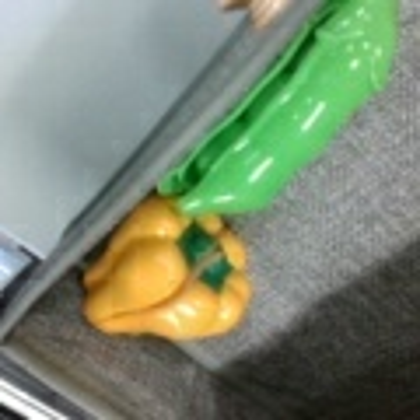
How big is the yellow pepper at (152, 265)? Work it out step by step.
True size ≈ 5.0 cm
Edges: (100, 261), (243, 274)
Size in pixels = √((243 − 100)² + (274 − 261)²) = 144 px
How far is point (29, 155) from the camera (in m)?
0.30
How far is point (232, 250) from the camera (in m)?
0.19
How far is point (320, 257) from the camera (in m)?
0.20
